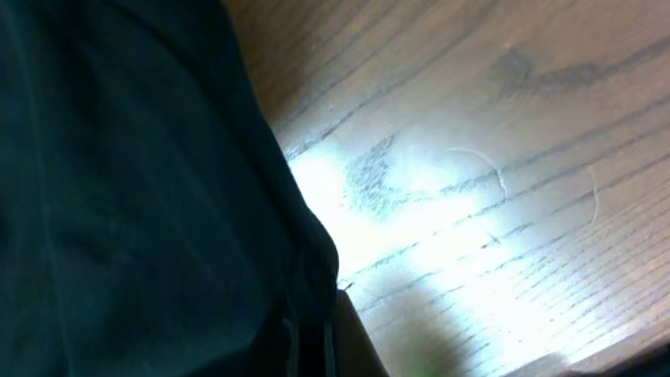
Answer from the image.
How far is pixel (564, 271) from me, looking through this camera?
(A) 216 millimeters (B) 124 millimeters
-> A
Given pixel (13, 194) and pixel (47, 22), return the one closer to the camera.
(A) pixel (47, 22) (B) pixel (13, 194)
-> A
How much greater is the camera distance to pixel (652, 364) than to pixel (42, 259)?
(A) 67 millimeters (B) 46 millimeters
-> A
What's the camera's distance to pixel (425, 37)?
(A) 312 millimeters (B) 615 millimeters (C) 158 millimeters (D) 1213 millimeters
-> C
